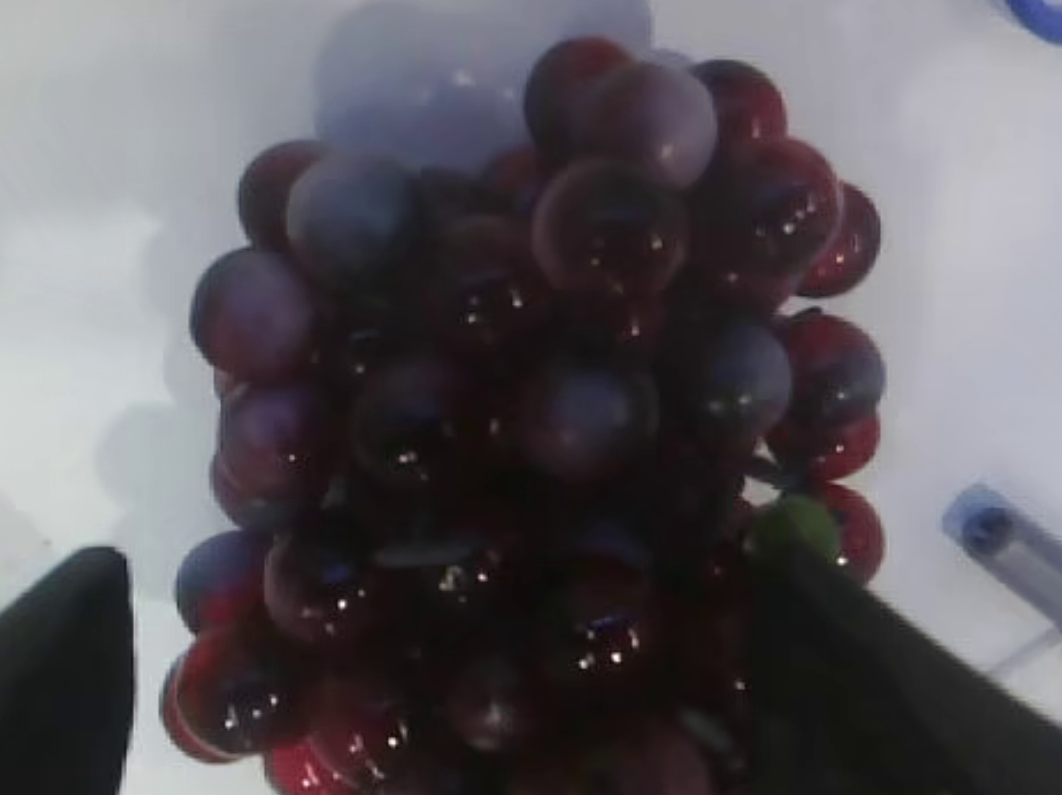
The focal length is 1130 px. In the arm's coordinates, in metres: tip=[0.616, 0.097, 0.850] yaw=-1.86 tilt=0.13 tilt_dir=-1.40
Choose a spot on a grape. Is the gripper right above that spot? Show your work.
Grape: pixel (254, 315)
Where the gripper would land: (418, 515)
Offset right in the picture ≈ -0.021 m
Offset up in the picture ≈ 0.022 m
Picture right, in the arm's axes = (cos(yaw), sin(yaw)) = (cos(-1.86), sin(-1.86)) = (-0.285, -0.958)
Picture up, in the arm's axes = (-sin(yaw), cos(yaw)) = (0.958, -0.285)
Move = offset right · picture right + offset up · picture up = -0.021 · (-0.285, -0.958) + 0.022 · (0.958, -0.285) = (0.027, 0.014) m
Goal = tip + move = (0.616, 0.097) + (0.027, 0.014) = (0.643, 0.111) m
Distance to move = √(0.027² + 0.014²) = 0.030 m
Lined up (within 0.02 m)? 0.030 ≥ 0.02, so no
